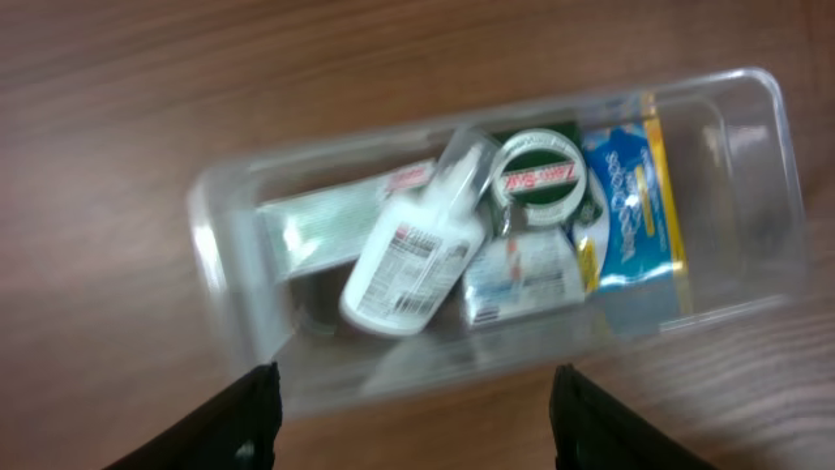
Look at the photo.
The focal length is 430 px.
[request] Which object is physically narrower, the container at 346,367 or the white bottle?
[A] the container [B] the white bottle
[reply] [B]
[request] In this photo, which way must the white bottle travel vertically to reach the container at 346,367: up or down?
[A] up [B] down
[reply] [B]
